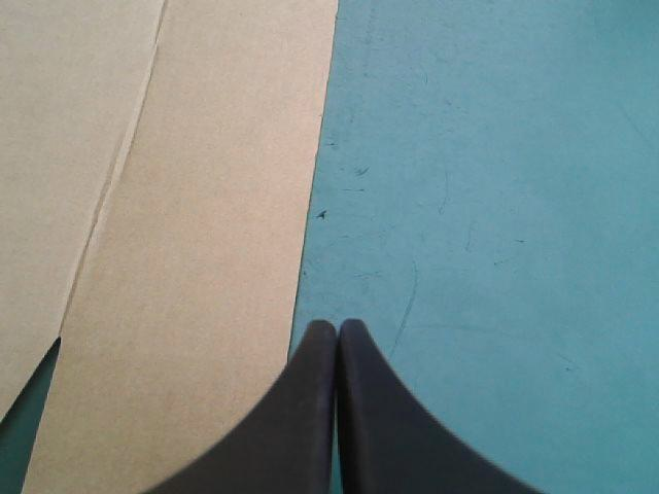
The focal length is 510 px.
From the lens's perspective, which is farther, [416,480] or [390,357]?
[390,357]

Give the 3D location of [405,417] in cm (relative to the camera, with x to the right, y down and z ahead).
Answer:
(1.2, 3.0, 7.9)

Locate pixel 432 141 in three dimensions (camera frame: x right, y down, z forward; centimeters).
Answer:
(5.8, -4.5, 28.1)

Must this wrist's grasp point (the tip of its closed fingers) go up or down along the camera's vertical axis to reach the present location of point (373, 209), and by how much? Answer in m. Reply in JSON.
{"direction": "up", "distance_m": 0.039}

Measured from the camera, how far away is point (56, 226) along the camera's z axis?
244 mm

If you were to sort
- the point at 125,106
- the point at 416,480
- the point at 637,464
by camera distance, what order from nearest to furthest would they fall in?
the point at 416,480 → the point at 637,464 → the point at 125,106

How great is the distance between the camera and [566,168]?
0.28 m

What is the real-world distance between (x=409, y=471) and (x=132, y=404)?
0.19 metres

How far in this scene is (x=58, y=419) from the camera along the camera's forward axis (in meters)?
0.21

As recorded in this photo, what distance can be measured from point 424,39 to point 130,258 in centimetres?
20.8

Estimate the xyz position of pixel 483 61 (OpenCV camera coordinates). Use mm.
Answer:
(92, -96, 304)

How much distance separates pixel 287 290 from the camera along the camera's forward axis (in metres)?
0.24

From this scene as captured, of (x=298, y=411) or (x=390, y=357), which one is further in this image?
(x=390, y=357)

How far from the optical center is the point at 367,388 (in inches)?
3.44

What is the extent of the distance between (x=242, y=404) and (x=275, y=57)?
189 millimetres

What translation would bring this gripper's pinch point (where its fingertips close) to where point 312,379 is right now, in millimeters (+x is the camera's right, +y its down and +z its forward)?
(-4, -4, -32)

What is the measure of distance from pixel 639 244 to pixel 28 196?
307 mm

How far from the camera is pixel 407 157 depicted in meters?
0.28

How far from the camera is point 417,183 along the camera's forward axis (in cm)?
27.0

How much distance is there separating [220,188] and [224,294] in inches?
2.17

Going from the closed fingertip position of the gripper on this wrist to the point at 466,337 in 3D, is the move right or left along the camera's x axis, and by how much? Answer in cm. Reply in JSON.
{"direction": "right", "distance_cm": 6.4}

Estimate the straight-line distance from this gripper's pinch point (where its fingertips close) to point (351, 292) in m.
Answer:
0.12

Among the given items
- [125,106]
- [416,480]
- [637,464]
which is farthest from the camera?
[125,106]

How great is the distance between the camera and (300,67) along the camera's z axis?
29.2cm

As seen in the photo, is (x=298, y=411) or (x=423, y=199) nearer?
(x=298, y=411)

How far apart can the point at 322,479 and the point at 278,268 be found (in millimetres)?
184

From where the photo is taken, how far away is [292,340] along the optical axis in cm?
23.3
